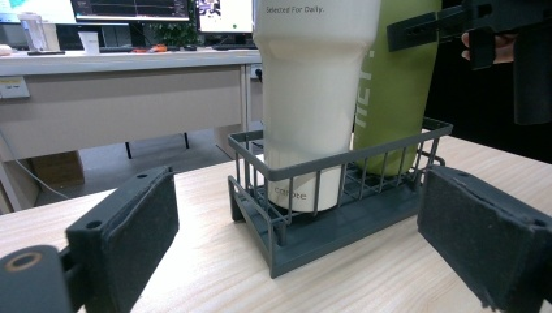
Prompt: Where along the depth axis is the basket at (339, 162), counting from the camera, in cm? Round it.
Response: I'd estimate 23 cm.

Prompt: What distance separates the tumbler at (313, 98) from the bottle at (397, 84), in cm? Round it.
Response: About 11 cm, straight-line.

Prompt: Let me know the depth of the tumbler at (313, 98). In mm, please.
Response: Roughly 211 mm from the viewpoint.

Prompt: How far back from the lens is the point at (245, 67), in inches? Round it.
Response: Approximately 63 in.

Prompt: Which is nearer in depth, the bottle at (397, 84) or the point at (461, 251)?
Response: Should be the point at (461, 251).

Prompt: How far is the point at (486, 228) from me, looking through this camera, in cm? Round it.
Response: That's 7 cm.

